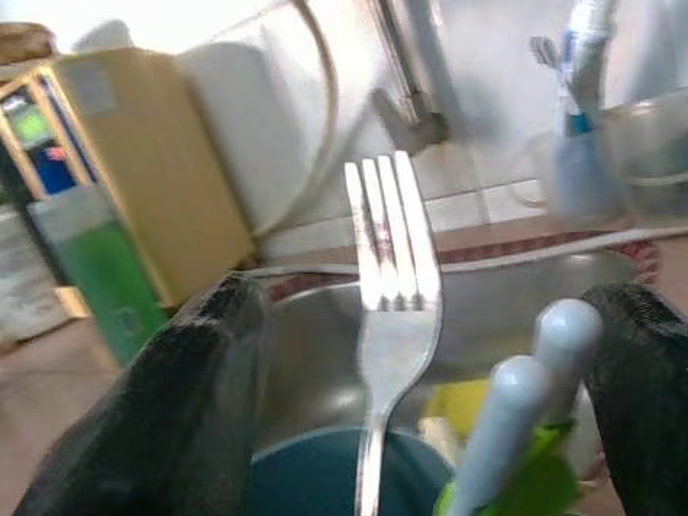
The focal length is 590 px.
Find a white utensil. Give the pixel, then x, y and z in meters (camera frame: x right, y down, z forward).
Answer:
(503, 396), at (0.018, 0.016, 0.064)

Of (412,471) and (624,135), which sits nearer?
(412,471)

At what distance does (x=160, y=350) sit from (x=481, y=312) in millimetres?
484

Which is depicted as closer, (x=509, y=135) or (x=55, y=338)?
(x=509, y=135)

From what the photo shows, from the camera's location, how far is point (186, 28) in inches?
27.46

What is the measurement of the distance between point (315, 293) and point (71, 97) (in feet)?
1.001

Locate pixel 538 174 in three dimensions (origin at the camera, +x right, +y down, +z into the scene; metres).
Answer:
(0.168, -0.072, 0.493)

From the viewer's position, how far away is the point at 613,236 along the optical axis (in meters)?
0.428

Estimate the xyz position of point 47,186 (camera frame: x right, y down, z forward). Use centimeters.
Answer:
(-32.2, -7.8, 65.6)

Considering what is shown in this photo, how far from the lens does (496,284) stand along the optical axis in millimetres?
508

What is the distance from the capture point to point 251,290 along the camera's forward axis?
0.299 feet

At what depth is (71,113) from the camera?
585 millimetres

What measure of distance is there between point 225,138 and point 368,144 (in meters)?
0.204

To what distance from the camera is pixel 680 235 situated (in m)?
0.398

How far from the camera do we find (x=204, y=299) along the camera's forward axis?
8.4cm

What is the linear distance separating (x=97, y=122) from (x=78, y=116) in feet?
0.058

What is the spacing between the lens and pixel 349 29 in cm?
58.6

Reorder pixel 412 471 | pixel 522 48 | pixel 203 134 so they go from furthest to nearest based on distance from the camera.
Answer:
pixel 203 134 → pixel 522 48 → pixel 412 471
